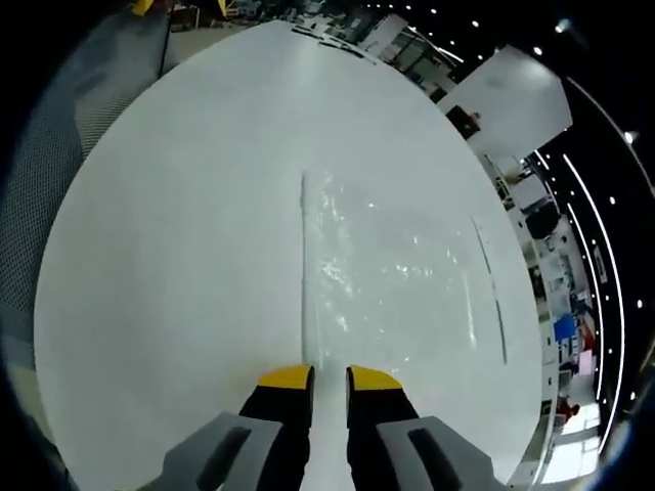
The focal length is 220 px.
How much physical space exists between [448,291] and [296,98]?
1.042 feet

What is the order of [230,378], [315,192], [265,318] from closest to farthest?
1. [230,378]
2. [265,318]
3. [315,192]

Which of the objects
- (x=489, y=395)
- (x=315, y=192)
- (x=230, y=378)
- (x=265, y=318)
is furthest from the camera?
(x=489, y=395)

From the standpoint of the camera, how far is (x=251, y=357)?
4.32 inches

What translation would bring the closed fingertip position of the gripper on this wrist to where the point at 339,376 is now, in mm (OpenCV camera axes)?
(-4, 21, 1)

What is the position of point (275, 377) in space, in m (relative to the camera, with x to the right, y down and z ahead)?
(-0.023, 0.052, 0.085)

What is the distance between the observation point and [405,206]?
0.790ft

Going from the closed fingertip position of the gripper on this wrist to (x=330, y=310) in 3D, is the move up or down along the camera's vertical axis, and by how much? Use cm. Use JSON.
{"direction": "up", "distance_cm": 2.3}

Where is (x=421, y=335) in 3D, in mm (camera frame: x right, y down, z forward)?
(85, 66, 177)

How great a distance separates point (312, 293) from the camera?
0.144 metres

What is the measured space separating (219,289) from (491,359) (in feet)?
1.176

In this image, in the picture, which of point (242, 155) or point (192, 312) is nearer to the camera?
point (192, 312)

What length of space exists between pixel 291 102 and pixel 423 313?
294 millimetres

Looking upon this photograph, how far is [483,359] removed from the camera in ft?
0.726

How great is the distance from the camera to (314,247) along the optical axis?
0.518 ft

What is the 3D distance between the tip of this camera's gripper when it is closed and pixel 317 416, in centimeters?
4.9

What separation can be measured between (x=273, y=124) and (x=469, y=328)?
33.2 cm

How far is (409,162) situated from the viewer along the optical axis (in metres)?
0.304

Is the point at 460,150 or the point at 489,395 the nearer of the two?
the point at 489,395

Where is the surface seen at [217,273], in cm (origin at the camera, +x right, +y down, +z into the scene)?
(-6.6, 0.7, 11.8)

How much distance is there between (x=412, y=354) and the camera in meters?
0.165

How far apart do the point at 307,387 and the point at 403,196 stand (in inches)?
9.31

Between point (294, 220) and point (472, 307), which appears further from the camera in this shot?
point (472, 307)

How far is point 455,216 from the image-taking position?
31.7cm

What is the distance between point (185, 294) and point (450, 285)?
26.1 cm

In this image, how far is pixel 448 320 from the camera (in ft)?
0.673

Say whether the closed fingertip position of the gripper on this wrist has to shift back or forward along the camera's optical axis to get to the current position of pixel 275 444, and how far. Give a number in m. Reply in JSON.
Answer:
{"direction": "back", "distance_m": 0.083}
